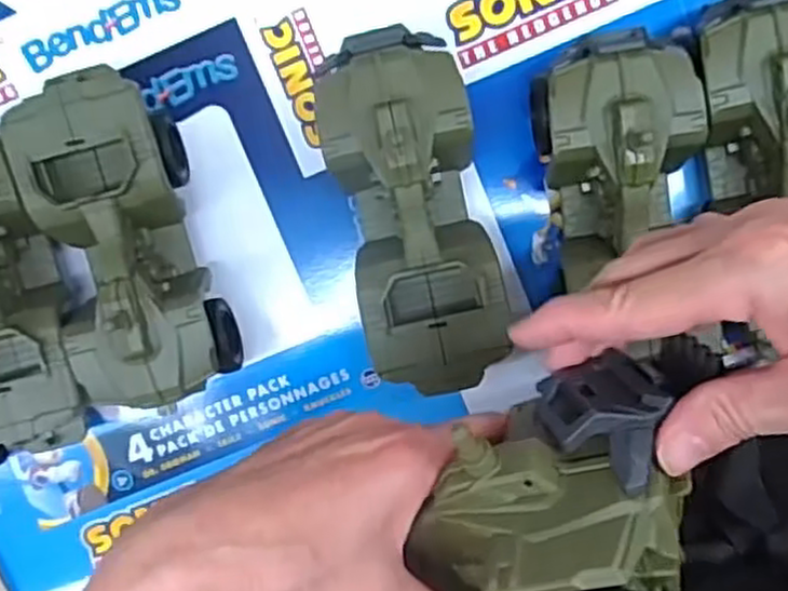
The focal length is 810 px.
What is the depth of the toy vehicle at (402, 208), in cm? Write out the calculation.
Endpoints: (374, 29), (455, 392)
Actual size ≈ 21.0 cm
Size in the image = sqrt((455 - 374)^2 + (392 - 29)^2) = 372 px
Distance from the camera = focal length * actual size / size in the image = 810 * 21.0 / 372 = 45.7 cm
